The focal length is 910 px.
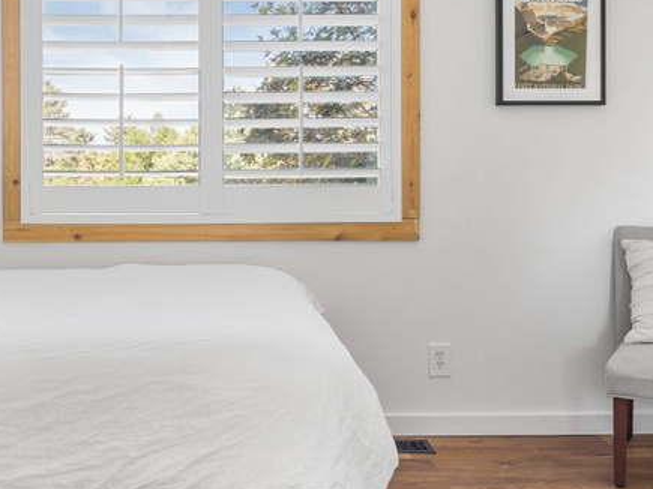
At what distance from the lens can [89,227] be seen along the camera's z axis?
3.64 m

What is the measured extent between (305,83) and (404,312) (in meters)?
1.03

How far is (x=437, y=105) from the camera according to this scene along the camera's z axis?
373 cm

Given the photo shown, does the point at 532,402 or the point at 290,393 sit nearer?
the point at 290,393

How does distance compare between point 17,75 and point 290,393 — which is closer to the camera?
point 290,393

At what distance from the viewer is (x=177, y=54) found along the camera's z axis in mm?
3585

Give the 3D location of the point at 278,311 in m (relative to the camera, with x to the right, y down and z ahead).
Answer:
(-0.13, 0.18, 2.51)

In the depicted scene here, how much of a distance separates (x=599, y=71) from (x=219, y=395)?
239 centimetres

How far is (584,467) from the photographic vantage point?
3479 mm

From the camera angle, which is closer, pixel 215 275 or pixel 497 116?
pixel 215 275

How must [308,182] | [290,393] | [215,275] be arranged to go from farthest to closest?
[308,182], [215,275], [290,393]

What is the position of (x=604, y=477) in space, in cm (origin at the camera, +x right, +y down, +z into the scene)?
(98, 82, 337)

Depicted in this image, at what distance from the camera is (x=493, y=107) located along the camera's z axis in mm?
3758

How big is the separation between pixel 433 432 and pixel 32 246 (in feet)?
5.92

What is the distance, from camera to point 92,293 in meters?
2.77

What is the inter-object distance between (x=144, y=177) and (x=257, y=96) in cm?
56

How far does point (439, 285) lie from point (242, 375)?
1815mm

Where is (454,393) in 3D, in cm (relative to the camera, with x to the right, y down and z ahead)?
(52, 61, 383)

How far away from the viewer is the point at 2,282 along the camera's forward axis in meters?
3.00

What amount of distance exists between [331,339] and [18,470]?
802 millimetres

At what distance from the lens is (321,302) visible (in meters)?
3.75

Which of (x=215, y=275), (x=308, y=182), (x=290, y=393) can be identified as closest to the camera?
(x=290, y=393)

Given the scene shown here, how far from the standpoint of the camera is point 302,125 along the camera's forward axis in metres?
3.66
